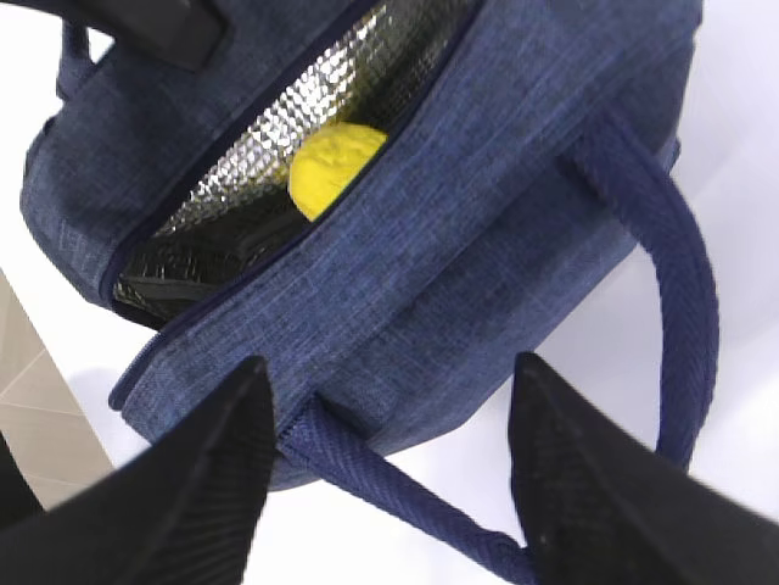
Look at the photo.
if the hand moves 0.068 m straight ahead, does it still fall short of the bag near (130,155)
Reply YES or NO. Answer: YES
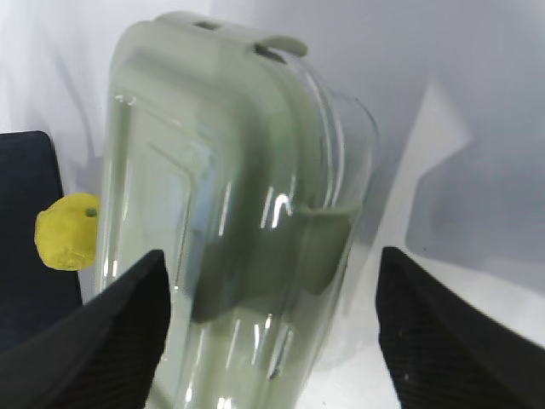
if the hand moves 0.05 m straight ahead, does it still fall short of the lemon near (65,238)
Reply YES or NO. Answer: YES
